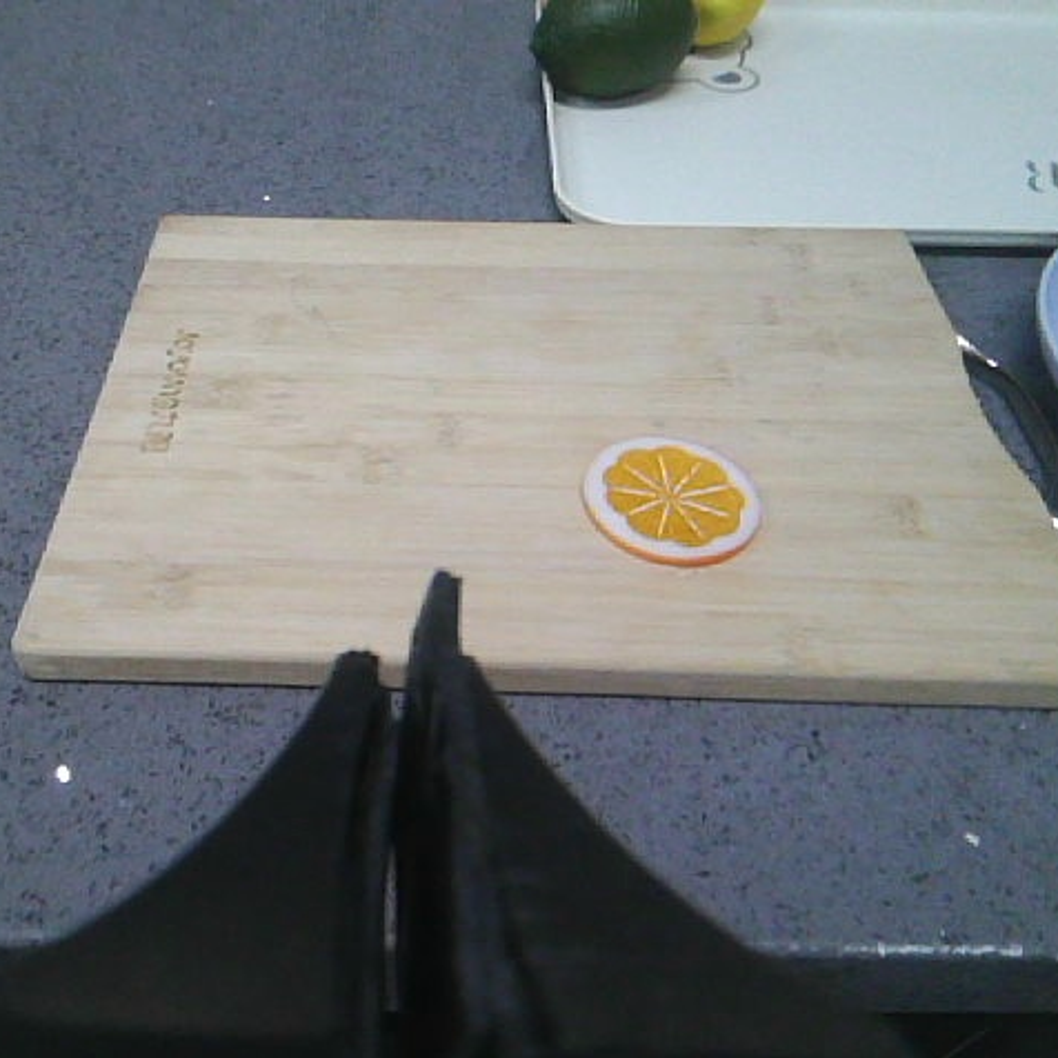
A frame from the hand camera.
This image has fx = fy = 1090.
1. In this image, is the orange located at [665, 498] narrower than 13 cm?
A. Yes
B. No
A. Yes
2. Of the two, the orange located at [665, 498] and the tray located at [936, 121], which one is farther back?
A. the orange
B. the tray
B. the tray
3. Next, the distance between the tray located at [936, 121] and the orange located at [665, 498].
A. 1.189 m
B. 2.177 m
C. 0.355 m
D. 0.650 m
C. 0.355 m
